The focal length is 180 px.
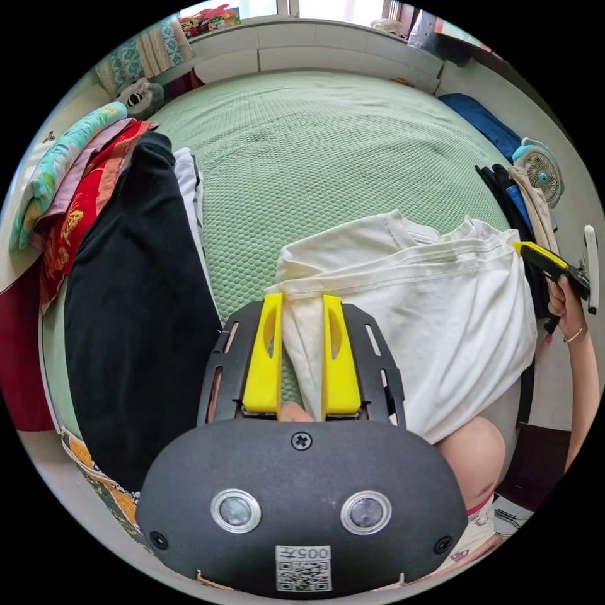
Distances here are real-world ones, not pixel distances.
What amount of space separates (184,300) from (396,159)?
0.43 meters

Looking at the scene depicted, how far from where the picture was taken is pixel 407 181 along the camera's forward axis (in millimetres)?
250

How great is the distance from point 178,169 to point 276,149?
0.18m

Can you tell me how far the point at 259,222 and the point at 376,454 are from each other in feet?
0.83

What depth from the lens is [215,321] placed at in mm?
148

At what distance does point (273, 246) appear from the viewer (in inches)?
8.34

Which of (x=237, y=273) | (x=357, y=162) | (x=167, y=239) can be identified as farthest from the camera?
(x=357, y=162)

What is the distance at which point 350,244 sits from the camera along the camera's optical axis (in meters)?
0.22

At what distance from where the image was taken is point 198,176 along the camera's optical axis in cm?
19.4

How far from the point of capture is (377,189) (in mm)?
241

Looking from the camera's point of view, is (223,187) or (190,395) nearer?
(190,395)

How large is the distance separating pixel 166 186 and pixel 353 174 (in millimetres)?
273

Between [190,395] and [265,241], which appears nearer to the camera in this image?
[190,395]

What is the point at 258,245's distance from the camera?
0.696 feet

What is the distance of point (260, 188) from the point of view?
0.747ft

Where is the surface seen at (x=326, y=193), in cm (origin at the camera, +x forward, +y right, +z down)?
(22.9, 3.0, -16.8)

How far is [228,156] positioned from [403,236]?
0.35 metres

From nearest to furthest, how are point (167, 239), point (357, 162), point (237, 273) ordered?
1. point (167, 239)
2. point (237, 273)
3. point (357, 162)

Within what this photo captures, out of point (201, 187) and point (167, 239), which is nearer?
point (167, 239)

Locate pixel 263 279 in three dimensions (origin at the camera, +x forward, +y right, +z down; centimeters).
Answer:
(20.6, -5.0, -3.3)

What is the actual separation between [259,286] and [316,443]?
0.18 m

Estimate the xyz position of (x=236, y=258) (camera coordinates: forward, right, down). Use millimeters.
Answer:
(214, -90, -63)

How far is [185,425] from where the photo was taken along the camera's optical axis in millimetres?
140
